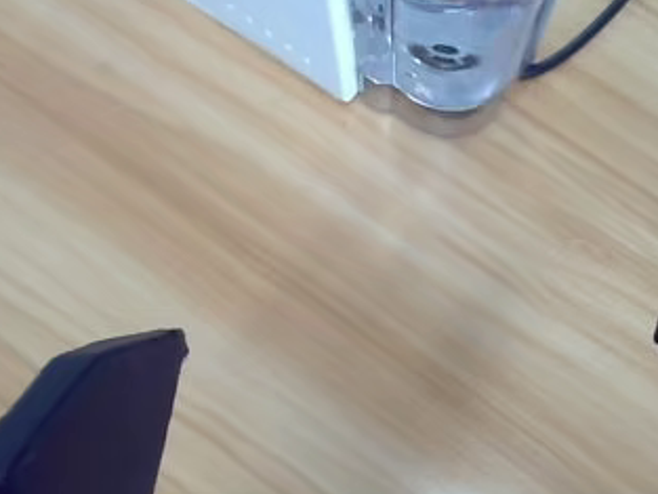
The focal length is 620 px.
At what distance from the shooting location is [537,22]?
0.954 ft

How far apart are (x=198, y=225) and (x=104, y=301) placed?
60 mm

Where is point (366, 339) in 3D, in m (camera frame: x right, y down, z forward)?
(0.018, 0.045, 0.310)

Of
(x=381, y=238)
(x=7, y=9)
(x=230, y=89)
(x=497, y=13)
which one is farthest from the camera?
(x=7, y=9)

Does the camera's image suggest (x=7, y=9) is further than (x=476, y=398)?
Yes

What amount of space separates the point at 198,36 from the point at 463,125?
5.90 inches

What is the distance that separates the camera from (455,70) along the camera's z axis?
28.9cm

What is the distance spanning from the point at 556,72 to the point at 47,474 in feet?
1.080

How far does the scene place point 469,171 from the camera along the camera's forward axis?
33.3cm

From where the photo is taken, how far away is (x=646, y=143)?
327mm

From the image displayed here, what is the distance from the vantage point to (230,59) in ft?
1.202

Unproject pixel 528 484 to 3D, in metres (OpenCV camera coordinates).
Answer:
(0.095, 0.113, 0.277)

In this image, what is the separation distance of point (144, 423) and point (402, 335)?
20.8cm

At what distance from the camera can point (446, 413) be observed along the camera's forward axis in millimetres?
293

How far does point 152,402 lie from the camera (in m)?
0.117

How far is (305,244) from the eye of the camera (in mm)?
329

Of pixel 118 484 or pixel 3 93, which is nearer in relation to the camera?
pixel 118 484

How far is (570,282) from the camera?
30.8 cm

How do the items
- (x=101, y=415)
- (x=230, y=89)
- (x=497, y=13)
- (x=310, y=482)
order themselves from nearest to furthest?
(x=101, y=415), (x=497, y=13), (x=310, y=482), (x=230, y=89)

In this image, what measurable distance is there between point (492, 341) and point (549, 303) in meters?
0.035

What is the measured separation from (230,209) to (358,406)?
0.121 m

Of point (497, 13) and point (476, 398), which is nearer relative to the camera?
point (497, 13)

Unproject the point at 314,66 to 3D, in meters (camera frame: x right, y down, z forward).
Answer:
(-0.006, -0.087, 0.336)
